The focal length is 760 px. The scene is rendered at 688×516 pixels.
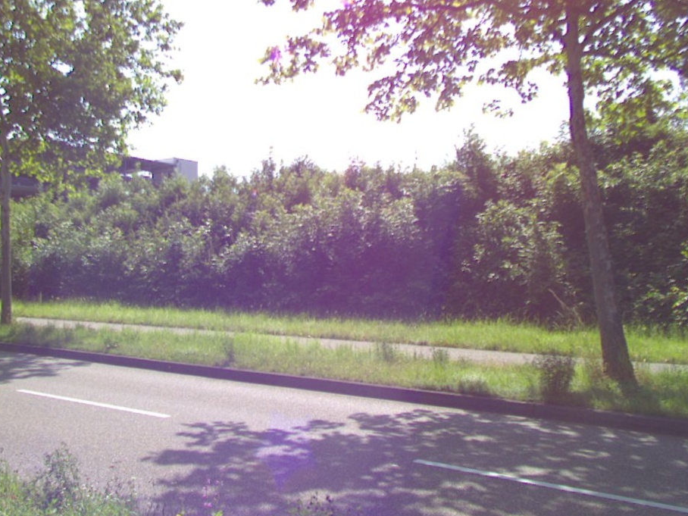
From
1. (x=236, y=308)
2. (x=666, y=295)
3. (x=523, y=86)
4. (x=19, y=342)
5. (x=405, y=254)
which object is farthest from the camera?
(x=236, y=308)

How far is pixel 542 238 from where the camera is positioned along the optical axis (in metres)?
22.4

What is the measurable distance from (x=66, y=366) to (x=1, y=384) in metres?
2.70

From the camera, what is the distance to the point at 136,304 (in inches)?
1203

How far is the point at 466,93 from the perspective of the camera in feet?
46.2

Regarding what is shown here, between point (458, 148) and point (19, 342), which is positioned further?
point (458, 148)

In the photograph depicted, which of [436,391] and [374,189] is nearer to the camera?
[436,391]

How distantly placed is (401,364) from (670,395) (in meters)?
4.88

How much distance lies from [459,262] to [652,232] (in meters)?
5.37

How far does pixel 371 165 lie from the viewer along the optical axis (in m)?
30.9

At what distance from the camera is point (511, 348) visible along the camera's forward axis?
1691cm

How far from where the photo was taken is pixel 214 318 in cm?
2460

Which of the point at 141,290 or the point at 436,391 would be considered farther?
the point at 141,290

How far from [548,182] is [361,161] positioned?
8677mm

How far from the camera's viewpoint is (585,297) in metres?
21.6

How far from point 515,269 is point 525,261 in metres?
0.48

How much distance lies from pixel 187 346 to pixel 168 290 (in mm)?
16164

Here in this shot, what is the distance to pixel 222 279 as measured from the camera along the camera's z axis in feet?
93.1

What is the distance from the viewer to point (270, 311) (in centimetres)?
2606

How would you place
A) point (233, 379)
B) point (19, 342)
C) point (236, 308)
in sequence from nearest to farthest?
point (233, 379)
point (19, 342)
point (236, 308)

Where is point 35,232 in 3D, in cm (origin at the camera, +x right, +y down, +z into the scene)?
(-1709, -134, 3998)

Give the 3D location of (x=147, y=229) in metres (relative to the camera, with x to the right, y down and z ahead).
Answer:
(-9.72, -1.33, 36.38)

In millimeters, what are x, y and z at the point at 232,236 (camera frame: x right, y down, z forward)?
(-4693, -880, 31226)
